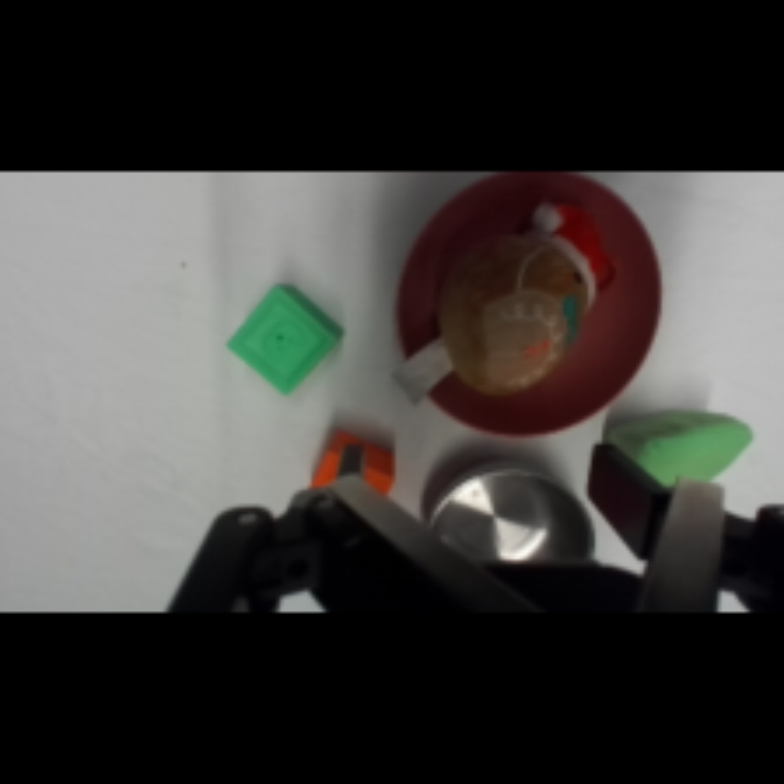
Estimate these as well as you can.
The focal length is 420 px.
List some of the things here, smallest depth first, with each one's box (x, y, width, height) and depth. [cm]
- brown plush toy: [399, 206, 213, 193]; 25.7 cm
- green square block: [228, 287, 115, 109]; 29.8 cm
- light green object: [609, 413, 143, 73]; 31.6 cm
- red plate: [399, 172, 263, 266]; 31.8 cm
- orange block: [312, 430, 84, 64]; 32.2 cm
- silver metal bowl: [430, 466, 165, 98]; 37.6 cm

